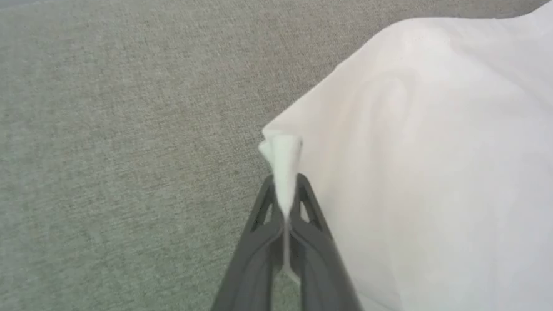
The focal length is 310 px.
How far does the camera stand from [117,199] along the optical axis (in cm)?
13.4

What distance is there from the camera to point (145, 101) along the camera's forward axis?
150 mm

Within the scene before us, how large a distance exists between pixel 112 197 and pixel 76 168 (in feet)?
0.069

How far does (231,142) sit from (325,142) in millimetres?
45

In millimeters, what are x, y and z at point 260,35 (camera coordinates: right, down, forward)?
(-9, -67, 170)

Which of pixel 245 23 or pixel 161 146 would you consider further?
pixel 245 23

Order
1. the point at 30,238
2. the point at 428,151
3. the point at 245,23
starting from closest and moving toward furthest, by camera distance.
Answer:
the point at 30,238, the point at 428,151, the point at 245,23

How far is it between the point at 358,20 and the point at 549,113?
12.4cm

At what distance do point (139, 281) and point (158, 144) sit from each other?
5.7cm

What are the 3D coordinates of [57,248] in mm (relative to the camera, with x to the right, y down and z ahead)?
(-86, 36, 126)

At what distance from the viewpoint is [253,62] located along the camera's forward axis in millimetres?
162

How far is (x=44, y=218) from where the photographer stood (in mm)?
129

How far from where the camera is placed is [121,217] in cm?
13.2

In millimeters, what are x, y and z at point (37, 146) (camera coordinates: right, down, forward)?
(-104, -4, 138)

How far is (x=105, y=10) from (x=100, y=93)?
54 millimetres

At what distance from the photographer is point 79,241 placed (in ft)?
0.418

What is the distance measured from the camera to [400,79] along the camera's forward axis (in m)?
0.163

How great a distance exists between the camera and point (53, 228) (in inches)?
5.04

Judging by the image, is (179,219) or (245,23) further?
(245,23)

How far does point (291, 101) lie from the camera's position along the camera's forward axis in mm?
155

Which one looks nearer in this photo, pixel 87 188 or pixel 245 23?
pixel 87 188

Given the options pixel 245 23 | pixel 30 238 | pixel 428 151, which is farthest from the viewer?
pixel 245 23

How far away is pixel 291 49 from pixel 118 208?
0.115 m
